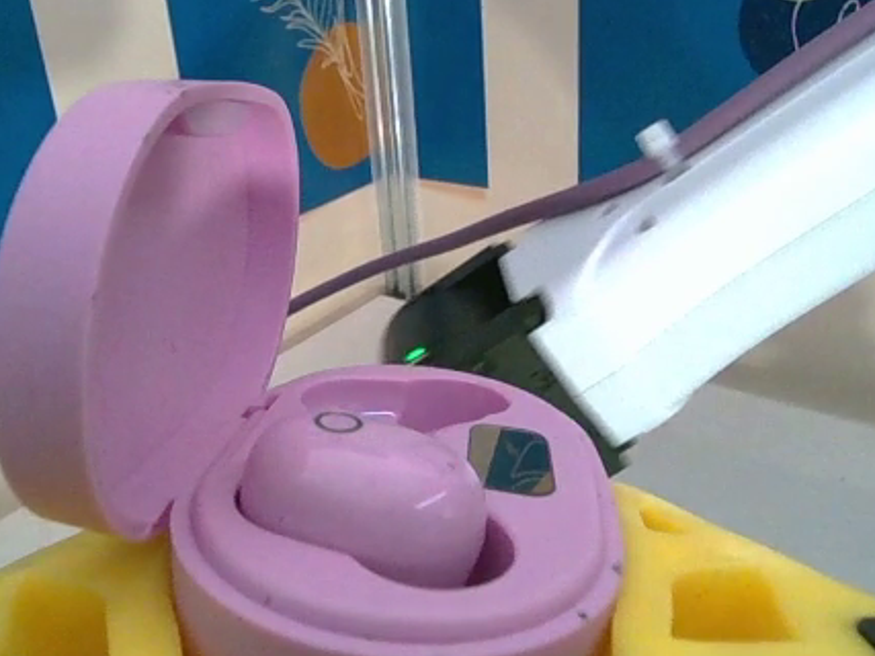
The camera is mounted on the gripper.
Q1. If you faced the camera, which of your ears, right or left, would be nearer to the pink charging case located at (150, 238)?
A1. Right.

Q2. Is the left half of the image free of the part of the pink charging case located at (150, 238)?
A2. No.

